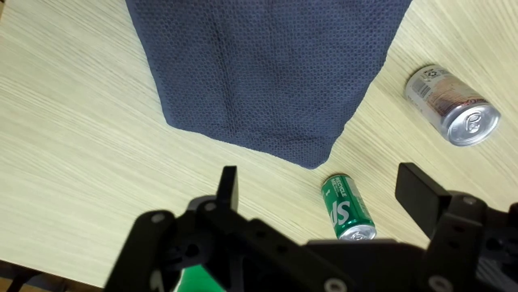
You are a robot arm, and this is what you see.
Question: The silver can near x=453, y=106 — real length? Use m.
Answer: It comes to about 0.112 m.

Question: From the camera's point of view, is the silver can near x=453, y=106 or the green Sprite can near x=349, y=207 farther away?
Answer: The green Sprite can is farther.

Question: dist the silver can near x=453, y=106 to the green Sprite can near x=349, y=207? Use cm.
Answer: Around 19.2 cm, point to point.

